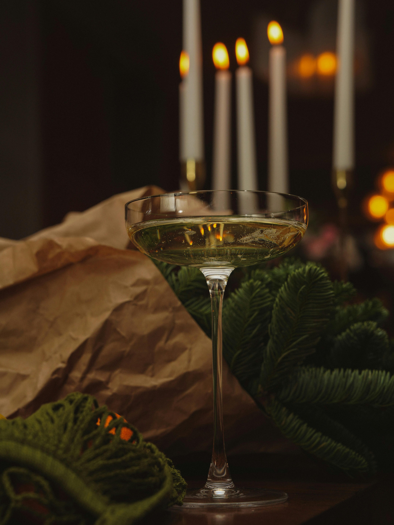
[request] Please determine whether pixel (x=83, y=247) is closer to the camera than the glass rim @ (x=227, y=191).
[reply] No
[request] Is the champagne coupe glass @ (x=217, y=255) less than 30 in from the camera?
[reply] Yes
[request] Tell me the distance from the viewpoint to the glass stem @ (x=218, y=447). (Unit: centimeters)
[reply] 47.2 cm from the camera.
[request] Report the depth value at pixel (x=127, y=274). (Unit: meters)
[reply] Depth: 0.534 m.
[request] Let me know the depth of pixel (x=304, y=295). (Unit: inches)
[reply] 19.8 in, roughly.
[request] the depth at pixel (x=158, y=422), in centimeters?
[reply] Close to 50.5 cm.
